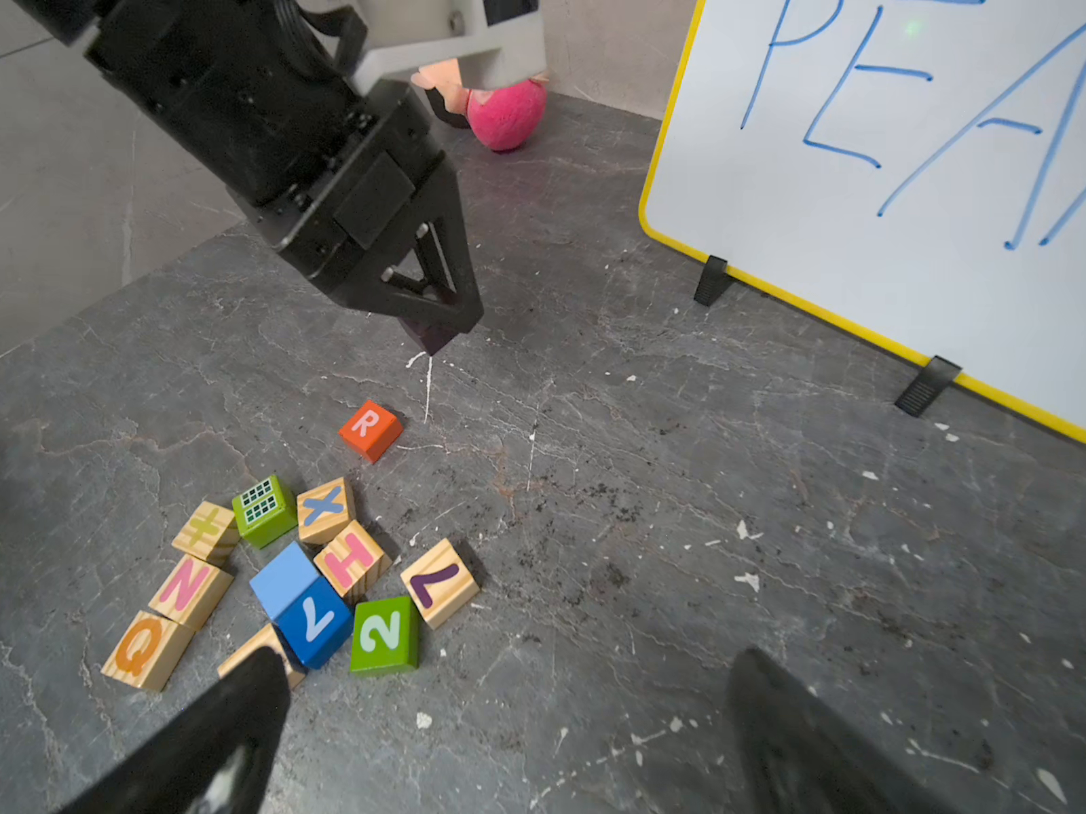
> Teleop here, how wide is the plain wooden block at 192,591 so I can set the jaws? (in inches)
1.3 inches.
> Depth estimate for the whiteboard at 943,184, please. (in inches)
9.2 inches.
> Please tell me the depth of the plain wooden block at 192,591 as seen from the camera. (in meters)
0.254 meters.
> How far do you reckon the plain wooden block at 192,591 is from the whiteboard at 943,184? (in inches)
17.6 inches.
